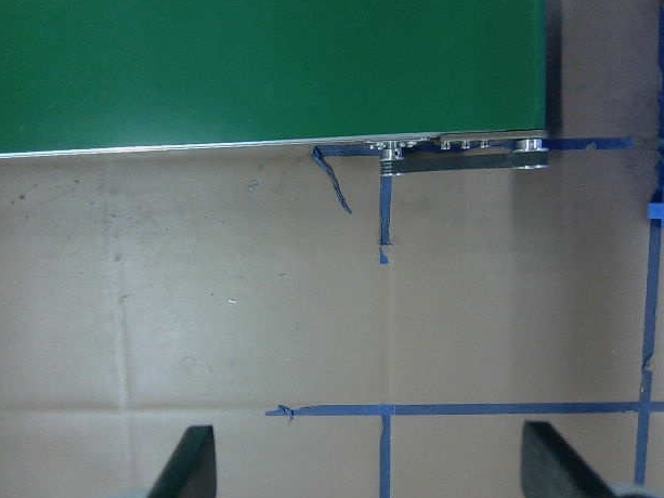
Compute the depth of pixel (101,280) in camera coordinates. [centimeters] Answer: ~46.3 centimeters.
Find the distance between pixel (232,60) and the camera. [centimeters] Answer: ~37.2 centimeters.
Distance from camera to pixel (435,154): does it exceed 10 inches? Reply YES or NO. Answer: YES.
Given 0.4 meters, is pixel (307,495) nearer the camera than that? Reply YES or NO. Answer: NO.
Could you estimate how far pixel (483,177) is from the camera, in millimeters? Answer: ~445 millimeters.
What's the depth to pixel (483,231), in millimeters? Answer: ~451 millimeters.
